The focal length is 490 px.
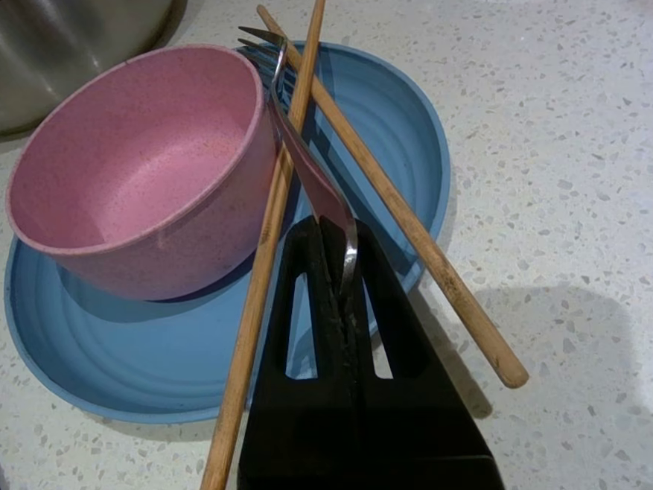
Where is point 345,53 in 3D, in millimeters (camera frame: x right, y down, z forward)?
(9, -98, 249)

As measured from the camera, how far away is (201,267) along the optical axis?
0.616 ft

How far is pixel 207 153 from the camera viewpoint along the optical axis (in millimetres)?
258

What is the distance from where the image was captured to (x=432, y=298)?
0.626 ft

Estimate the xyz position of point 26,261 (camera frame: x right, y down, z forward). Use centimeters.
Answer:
(-14.2, 0.8, 21.9)

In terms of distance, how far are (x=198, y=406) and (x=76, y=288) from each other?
0.099m

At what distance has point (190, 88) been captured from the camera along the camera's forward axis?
9.72 inches

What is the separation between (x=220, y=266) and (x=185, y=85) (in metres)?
0.109

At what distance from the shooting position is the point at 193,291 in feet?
0.683

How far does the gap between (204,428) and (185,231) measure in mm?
75

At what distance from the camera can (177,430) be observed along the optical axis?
18.0cm

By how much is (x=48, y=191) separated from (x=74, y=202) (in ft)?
0.049

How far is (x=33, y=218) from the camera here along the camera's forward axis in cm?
19.9

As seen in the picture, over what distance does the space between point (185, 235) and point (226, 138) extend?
4.03 inches

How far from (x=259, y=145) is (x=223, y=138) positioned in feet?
0.269

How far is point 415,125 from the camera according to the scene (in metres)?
0.220

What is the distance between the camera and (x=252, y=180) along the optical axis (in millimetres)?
183

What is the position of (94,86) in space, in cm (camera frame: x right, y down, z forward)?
(-11.6, -7.9, 23.3)
